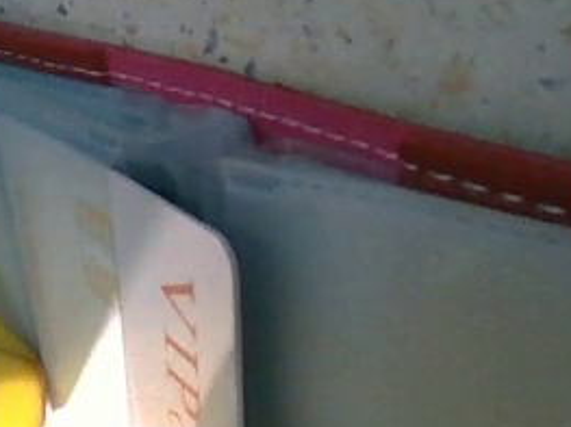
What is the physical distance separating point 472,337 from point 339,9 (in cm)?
3.0

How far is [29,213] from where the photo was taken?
0.11m

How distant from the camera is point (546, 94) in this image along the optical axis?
0.07m

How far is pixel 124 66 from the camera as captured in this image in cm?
9.6

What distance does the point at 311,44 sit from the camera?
3.10 inches

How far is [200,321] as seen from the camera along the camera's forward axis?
0.09 metres

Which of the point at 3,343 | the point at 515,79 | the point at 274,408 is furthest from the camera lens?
the point at 3,343

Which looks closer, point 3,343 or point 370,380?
point 370,380

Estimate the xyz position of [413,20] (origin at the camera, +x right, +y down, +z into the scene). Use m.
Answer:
(0.010, -0.016, 0.071)

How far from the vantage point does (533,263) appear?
0.07 metres

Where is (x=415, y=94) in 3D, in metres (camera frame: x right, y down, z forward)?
(0.011, -0.010, 0.073)

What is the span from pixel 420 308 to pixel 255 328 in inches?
0.79

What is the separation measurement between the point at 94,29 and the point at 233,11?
2.4 centimetres

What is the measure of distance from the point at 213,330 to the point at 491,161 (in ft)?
0.10

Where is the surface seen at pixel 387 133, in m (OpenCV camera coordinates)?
(0.009, -0.007, 0.075)

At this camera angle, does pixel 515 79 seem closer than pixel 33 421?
Yes

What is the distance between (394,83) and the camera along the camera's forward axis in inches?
2.93

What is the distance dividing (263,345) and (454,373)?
2.1 centimetres

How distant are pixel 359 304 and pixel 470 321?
0.01 metres

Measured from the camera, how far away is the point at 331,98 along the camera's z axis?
80 mm

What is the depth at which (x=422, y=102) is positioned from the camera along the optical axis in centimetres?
7.3

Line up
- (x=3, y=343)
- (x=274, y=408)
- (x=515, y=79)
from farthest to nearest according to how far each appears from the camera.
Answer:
(x=3, y=343)
(x=274, y=408)
(x=515, y=79)

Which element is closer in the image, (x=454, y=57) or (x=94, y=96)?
(x=454, y=57)
